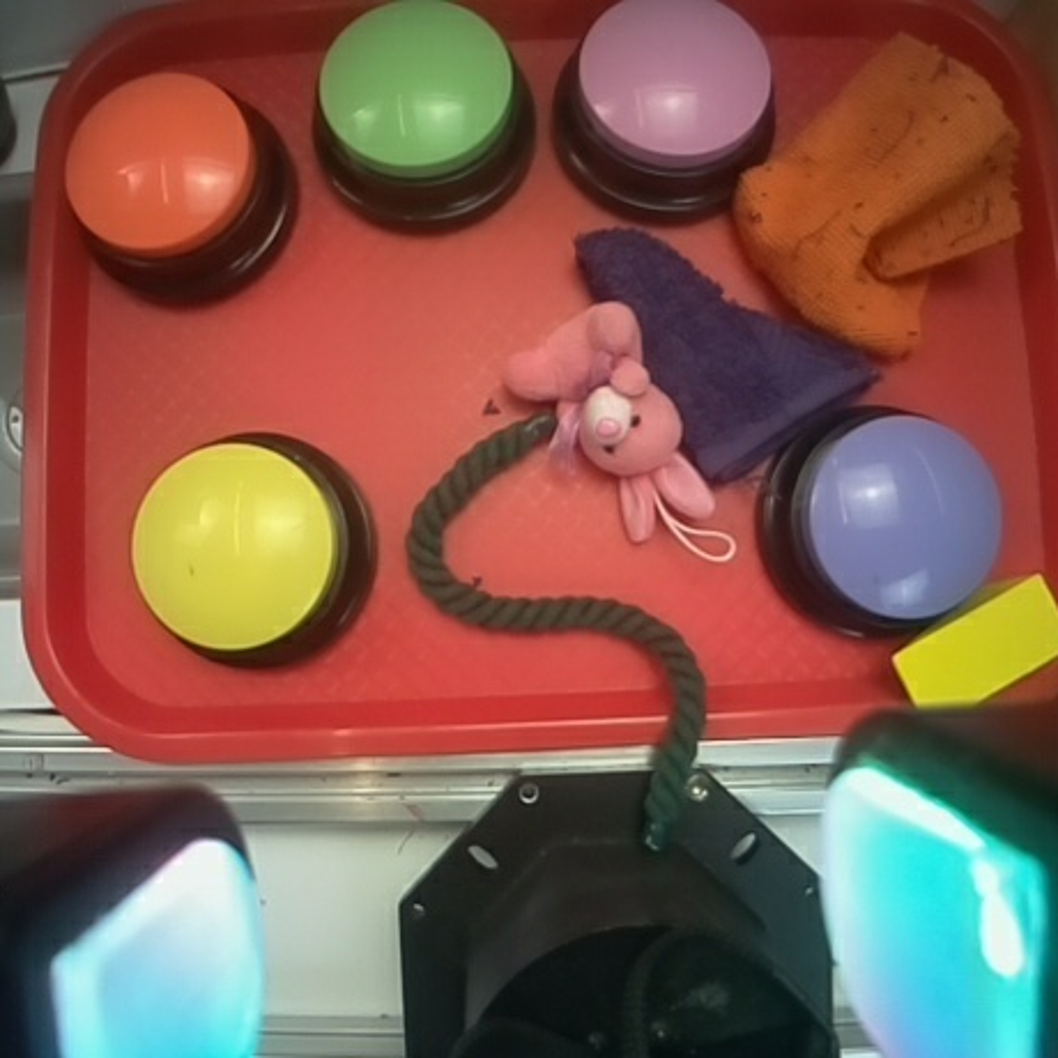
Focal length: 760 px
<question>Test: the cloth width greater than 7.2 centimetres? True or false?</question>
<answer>True</answer>
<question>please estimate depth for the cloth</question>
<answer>25.3 centimetres</answer>
